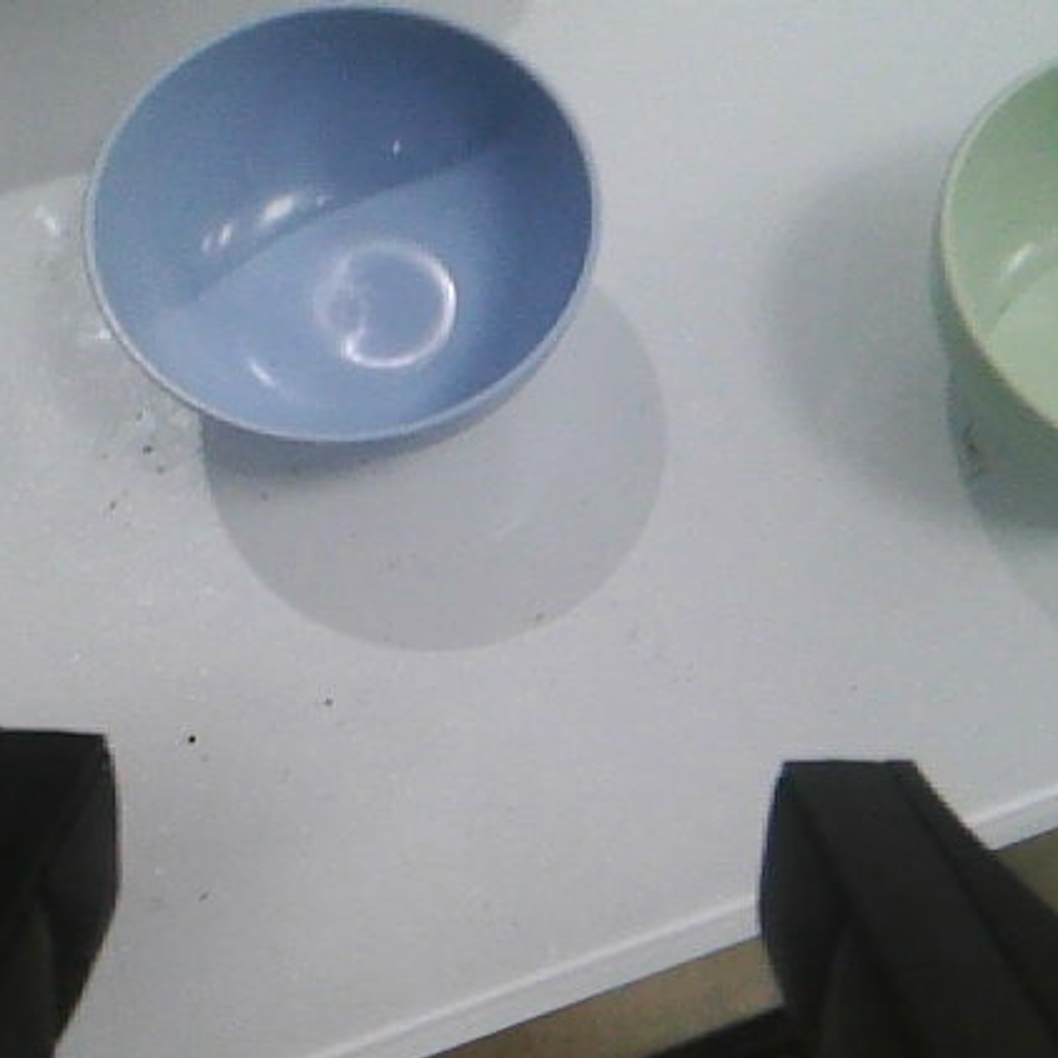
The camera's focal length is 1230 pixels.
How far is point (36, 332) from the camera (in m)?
0.37
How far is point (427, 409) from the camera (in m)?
0.36
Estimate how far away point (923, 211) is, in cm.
37.8
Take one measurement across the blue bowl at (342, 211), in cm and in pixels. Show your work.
Real size ~ 13.3 cm
Edges: (89, 224), (595, 224)
Size in pixels = 595 - 89 = 506 px
